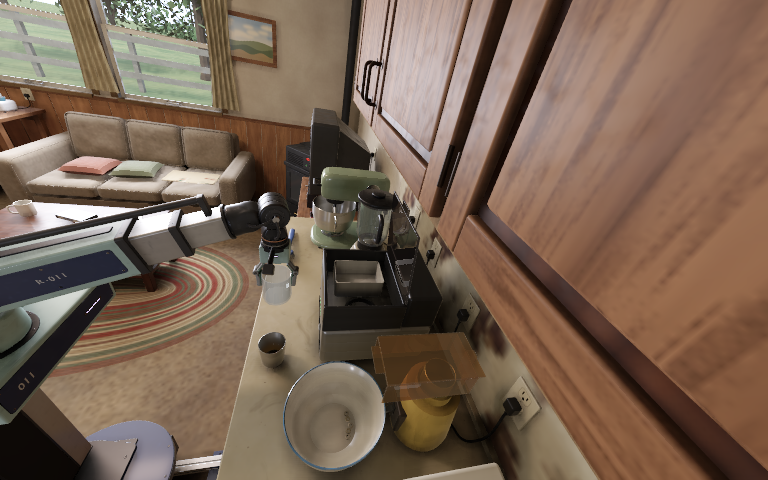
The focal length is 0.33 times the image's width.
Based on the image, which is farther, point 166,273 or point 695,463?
point 166,273

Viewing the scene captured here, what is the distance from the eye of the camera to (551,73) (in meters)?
0.182

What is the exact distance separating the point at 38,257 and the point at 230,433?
51.1 centimetres

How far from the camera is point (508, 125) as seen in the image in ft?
0.750

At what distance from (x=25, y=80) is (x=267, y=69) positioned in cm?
211.4

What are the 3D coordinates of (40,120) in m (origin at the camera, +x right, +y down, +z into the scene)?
(-3.203, -1.114, 2.560)

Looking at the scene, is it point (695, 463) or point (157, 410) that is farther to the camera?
point (157, 410)

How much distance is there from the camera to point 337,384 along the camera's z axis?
0.737 metres

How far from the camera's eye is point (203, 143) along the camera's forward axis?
2.722 m

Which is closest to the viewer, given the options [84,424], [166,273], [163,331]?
[84,424]

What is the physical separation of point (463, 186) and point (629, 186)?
6.03 inches

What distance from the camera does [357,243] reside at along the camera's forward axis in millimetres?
1087

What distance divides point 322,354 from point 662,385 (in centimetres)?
77.2

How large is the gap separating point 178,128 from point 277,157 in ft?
3.081

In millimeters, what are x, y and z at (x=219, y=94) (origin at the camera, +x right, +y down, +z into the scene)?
(-1645, -1455, 2746)

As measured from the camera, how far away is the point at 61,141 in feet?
8.090

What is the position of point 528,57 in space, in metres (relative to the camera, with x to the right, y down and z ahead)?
(0.107, -0.135, 0.203)

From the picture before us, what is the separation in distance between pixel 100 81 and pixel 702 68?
3.897 m

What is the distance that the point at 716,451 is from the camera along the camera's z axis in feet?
0.355

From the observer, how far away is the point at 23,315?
58.4 cm

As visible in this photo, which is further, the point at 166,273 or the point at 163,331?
the point at 166,273

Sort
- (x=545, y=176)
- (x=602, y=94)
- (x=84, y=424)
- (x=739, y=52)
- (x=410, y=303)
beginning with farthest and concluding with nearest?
(x=84, y=424) > (x=410, y=303) > (x=545, y=176) > (x=602, y=94) > (x=739, y=52)

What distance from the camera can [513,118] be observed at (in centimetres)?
22.6
